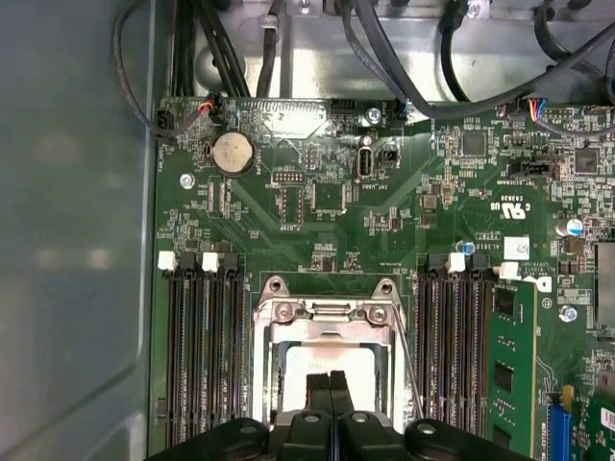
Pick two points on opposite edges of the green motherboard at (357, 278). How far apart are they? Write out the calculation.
Actual size ≈ 22.7 cm
Opposite edges: (153, 274), (608, 283)
Size in pixels = √((608 − 153)² + (283 − 274)²) = 455 px
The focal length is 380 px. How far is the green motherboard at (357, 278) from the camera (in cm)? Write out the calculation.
Depth = focal length × actual size ÷ size in pixels = 380 × 22.7 ÷ 455 = 19.0 cm
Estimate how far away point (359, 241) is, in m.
0.19
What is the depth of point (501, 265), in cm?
17.4
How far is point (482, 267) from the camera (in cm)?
17.4
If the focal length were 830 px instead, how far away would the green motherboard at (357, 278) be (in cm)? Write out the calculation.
Depth = focal length × actual size ÷ size in pixels = 830 × 22.7 ÷ 455 = 41.4 cm
